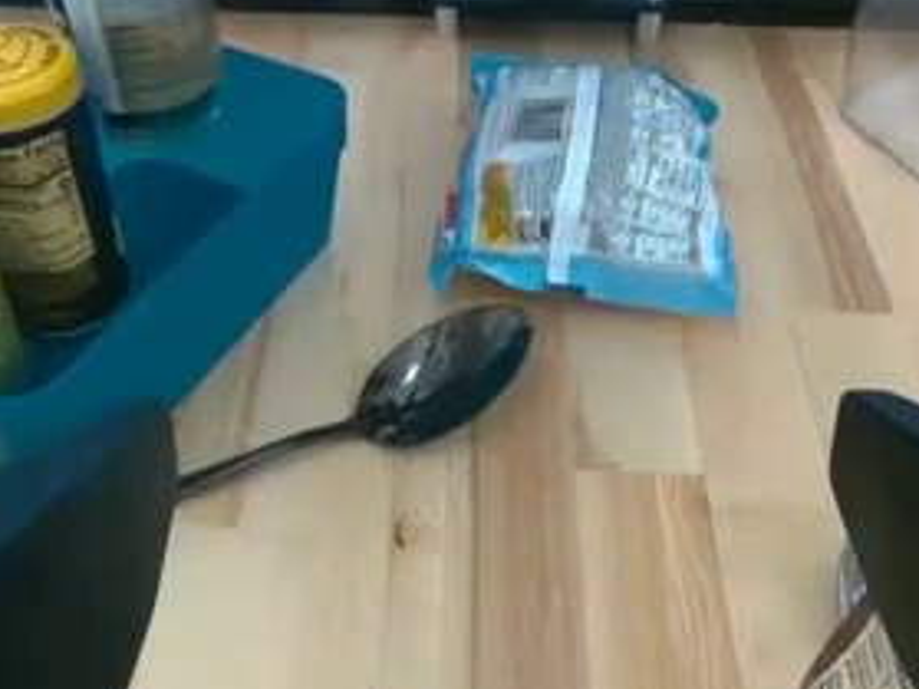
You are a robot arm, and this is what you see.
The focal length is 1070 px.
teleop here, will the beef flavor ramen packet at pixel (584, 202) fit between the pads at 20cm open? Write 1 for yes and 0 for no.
1
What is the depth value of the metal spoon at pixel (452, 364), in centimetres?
roughly 36.9cm
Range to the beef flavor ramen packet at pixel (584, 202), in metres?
roughly 0.411m
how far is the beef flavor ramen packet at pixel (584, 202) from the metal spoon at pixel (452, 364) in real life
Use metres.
roughly 0.088m
